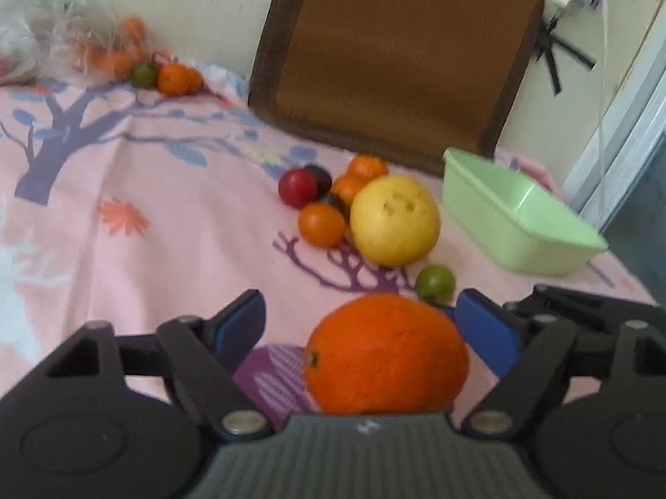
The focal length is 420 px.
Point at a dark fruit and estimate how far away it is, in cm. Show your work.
Location: (296, 187)
Endpoints: (280, 197), (313, 178)
Size in the image = √((313 − 280)² + (197 − 178)²) = 38 px
True size ≈ 2.9 cm
Depth = focal length × true size / size in the image = 420 × 2.9 / 38 = 32.1 cm
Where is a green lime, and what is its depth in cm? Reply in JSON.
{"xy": [436, 283], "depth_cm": 27.3}
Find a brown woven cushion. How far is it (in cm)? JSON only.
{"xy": [402, 24], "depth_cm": 51.3}
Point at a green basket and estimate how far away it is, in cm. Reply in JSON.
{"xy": [527, 230], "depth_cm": 34.3}
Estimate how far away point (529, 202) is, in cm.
52.1
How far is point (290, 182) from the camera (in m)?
0.303
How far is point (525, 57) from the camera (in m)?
0.587
